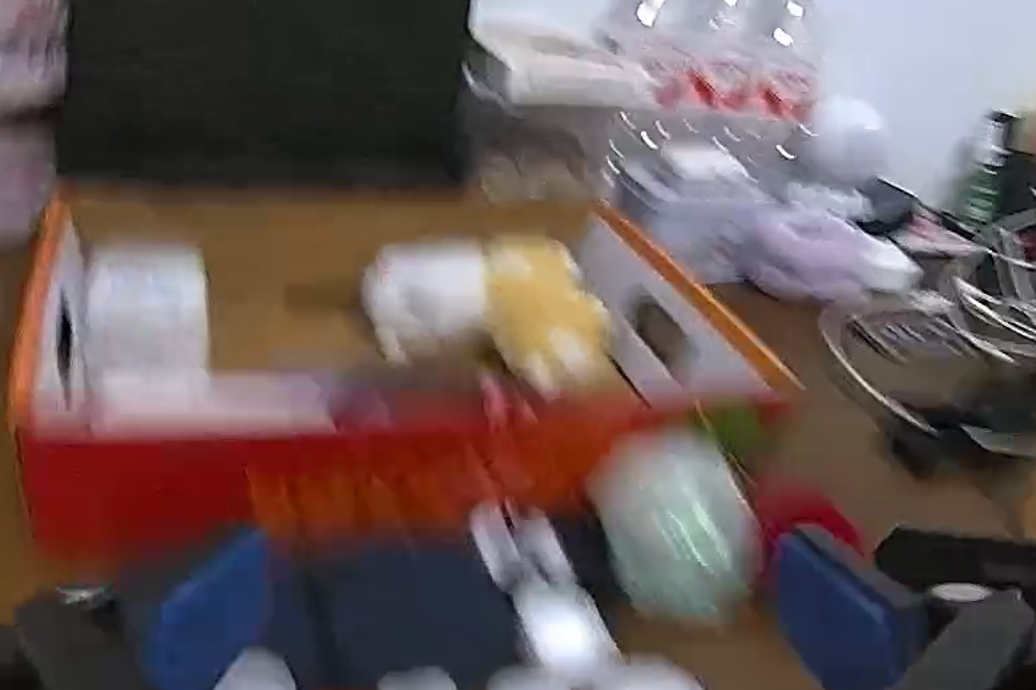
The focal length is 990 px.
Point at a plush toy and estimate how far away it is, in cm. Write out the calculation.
Position in the image: (549, 329)
Edge pixels: (488, 322), (602, 307)
Span in pixels = √((602 − 488)² + (322 − 307)²) = 115 px
True span ≈ 6.1 cm
Depth = focal length × true span ÷ span in pixels = 990 × 6.1 ÷ 115 = 52.5 cm
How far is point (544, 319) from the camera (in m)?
0.510
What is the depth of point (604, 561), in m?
0.376
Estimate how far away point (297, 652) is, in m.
0.299
